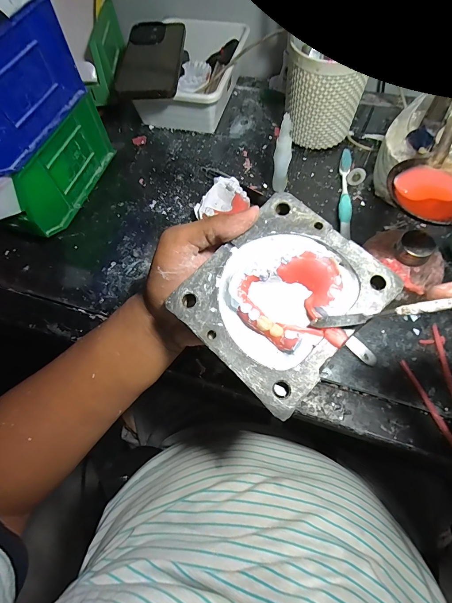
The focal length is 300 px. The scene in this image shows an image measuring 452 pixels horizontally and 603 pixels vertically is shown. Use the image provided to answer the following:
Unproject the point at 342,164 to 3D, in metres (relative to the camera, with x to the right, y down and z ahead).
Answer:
(0.148, -0.173, 0.386)

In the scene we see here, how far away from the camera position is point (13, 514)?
0.276 metres

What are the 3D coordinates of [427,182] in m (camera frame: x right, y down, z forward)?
(0.165, -0.098, 0.250)

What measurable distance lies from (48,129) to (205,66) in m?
0.277

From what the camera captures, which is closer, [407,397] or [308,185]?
[407,397]

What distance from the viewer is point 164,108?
0.419 meters

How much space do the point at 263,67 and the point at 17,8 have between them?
366mm

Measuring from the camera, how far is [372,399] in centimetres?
27.8

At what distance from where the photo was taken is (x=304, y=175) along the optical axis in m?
0.395

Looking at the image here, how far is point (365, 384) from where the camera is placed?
28.2 centimetres

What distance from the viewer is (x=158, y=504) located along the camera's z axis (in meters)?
0.295

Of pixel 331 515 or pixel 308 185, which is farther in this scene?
pixel 308 185

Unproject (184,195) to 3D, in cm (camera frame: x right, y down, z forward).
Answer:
(-5.3, -13.5, 38.9)

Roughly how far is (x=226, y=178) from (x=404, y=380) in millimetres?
286

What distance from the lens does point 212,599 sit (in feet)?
0.681

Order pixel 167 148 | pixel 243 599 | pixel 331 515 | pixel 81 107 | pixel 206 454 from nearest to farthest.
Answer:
pixel 243 599
pixel 331 515
pixel 206 454
pixel 81 107
pixel 167 148

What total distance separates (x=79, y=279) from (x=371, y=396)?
32.5 cm

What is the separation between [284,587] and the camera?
0.713ft

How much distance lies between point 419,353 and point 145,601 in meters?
0.294

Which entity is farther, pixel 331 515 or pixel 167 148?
pixel 167 148

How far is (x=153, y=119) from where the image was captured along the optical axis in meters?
0.439

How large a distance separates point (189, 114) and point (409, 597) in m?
0.566

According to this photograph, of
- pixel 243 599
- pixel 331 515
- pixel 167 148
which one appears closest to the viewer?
pixel 243 599
